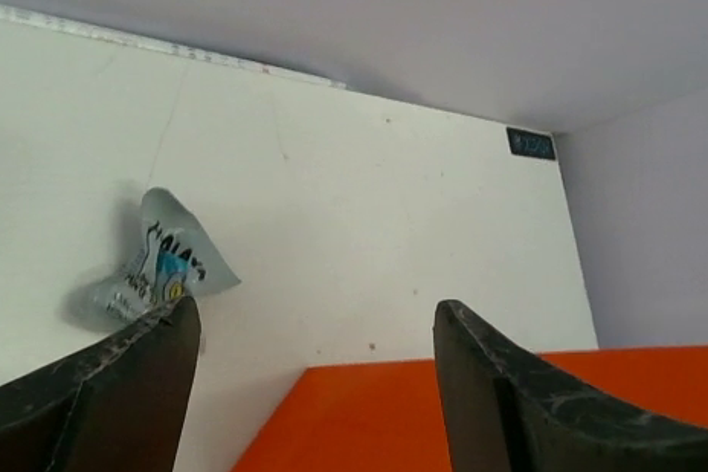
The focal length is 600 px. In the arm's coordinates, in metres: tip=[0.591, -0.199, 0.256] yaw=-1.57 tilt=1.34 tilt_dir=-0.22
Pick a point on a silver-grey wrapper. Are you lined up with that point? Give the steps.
Silver-grey wrapper: at (165, 269)
Where the gripper would land if lowered vertically: (26, 391)
Gap right in the picture: about 0.055 m
Gap up in the picture: about 0.071 m
Picture right, in the arm's axes = (cos(yaw), sin(yaw)) = (cos(-1.57), sin(-1.57)) = (0.001, -1.000)
Picture up, in the arm's axes = (-sin(yaw), cos(yaw)) = (1.000, 0.001)
Move = gap right * picture right + gap up * picture up = 0.055 * (0.001, -1.000) + 0.071 * (1.000, 0.001) = (0.071, -0.055) m
Goal = tip + move = (0.591, -0.199) + (0.071, -0.055) = (0.662, -0.254) m
Length of the move = sqrt(0.071^2 + (-0.055)^2) = 0.090 m
Lined up (within 0.02 m)? 0.090 >= 0.02, so no
